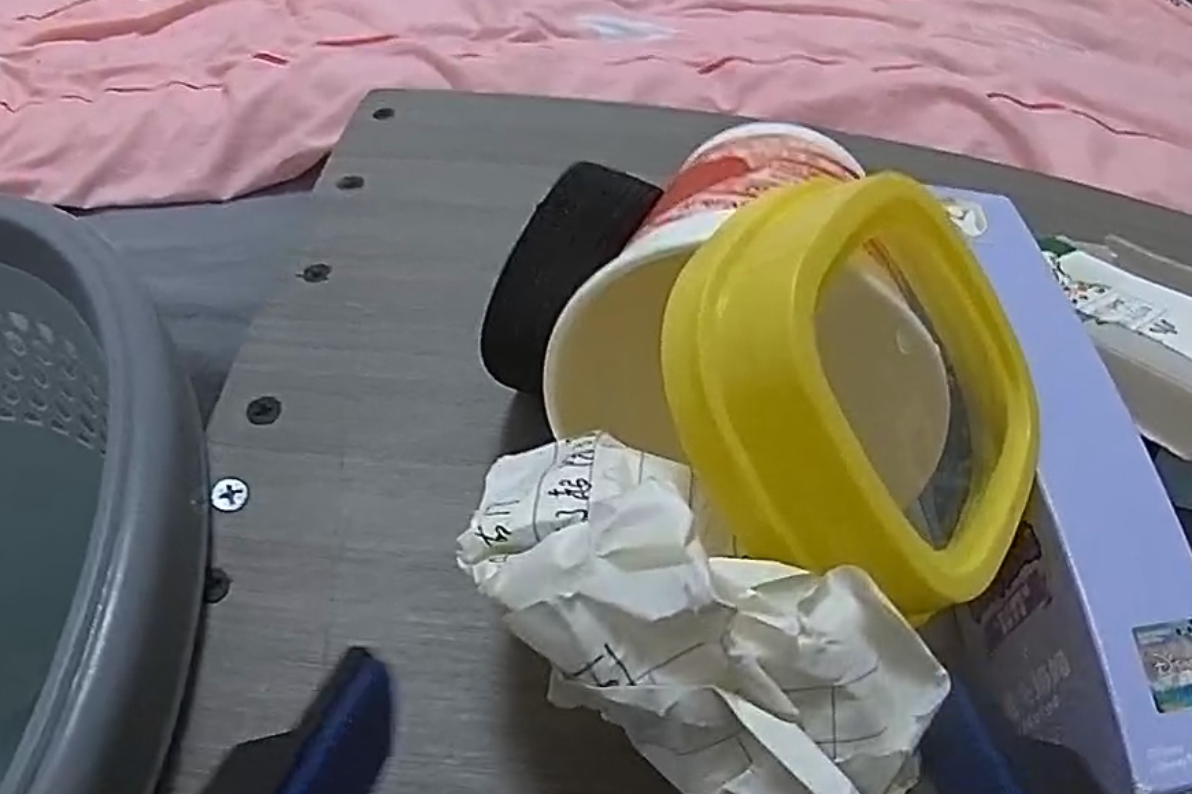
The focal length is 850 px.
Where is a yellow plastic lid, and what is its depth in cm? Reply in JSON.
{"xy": [820, 472], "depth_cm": 10.6}
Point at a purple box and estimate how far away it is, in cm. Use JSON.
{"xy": [1094, 639], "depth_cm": 12.3}
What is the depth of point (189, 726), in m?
0.135
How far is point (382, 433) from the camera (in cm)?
18.2
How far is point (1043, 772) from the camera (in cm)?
8.3
